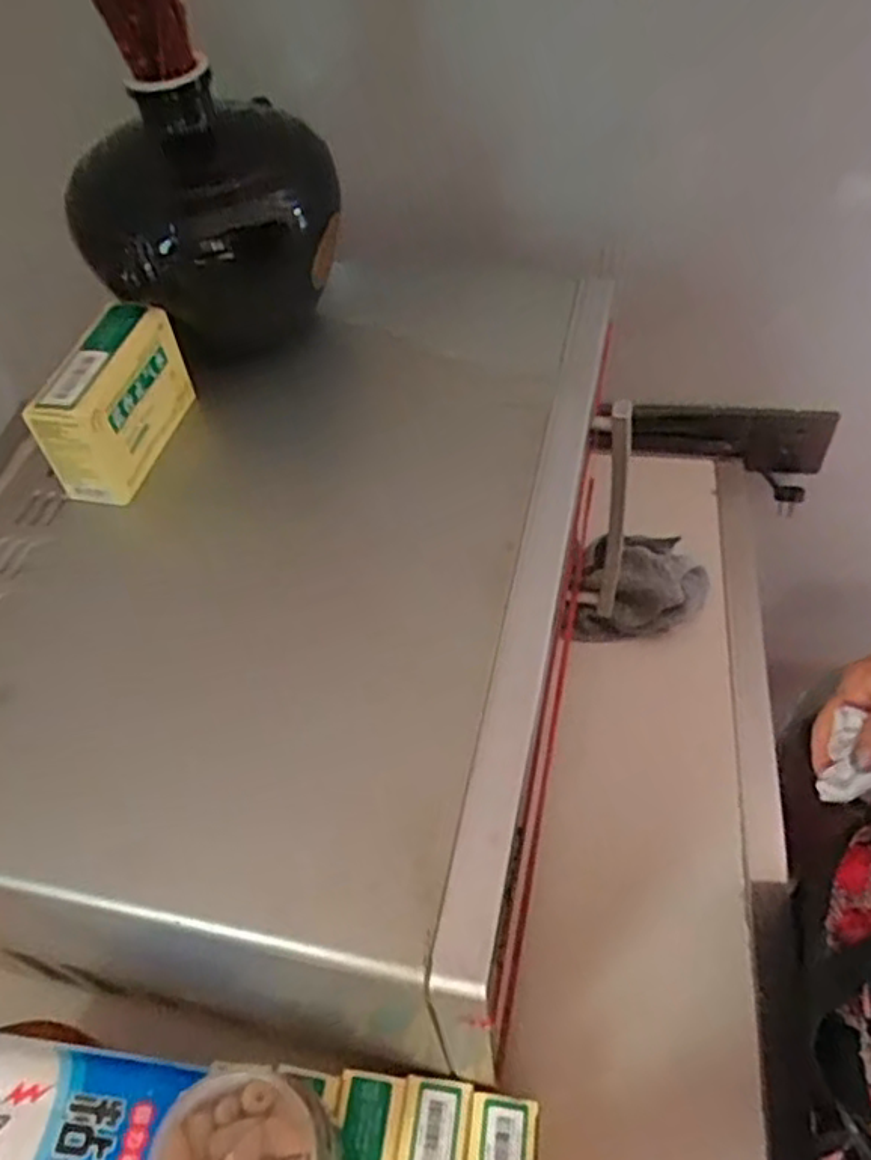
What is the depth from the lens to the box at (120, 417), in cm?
50.9
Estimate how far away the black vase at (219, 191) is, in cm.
52.9
